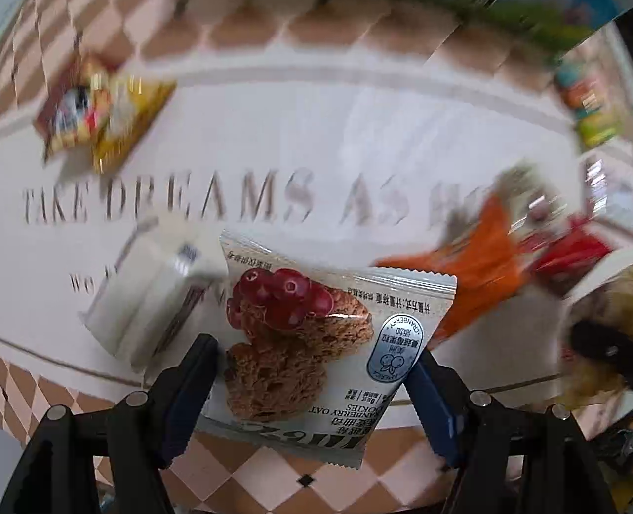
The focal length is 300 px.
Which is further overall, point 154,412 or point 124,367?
point 124,367

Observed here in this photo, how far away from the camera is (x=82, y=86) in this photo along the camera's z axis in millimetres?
149

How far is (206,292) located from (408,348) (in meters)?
0.113

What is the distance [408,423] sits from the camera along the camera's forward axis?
168 millimetres

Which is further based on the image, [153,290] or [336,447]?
[153,290]

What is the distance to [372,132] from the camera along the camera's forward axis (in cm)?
16.1

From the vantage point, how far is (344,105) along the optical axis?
0.159 meters

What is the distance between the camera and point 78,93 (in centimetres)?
14.8

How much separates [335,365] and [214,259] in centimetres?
9.5

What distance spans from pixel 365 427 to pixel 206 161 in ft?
0.510

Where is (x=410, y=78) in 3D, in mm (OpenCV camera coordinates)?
(60, -111, 160)

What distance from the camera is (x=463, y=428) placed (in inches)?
2.71

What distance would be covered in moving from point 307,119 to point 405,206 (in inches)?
2.91

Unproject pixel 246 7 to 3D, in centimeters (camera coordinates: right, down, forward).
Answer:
(-4.6, -17.1, 15.2)

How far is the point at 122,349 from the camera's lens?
15.9 cm

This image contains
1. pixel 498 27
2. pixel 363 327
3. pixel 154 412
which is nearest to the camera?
pixel 154 412

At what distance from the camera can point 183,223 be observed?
0.158 metres

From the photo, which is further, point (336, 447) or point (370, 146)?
point (370, 146)

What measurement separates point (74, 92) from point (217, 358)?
22.2 cm

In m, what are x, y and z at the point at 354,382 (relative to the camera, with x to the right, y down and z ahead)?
(0.013, 0.044, 0.099)

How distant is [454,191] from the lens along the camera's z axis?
0.540 ft

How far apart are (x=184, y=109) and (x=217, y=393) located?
0.156 meters

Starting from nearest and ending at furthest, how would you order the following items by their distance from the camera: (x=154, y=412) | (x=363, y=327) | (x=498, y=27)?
(x=154, y=412), (x=363, y=327), (x=498, y=27)
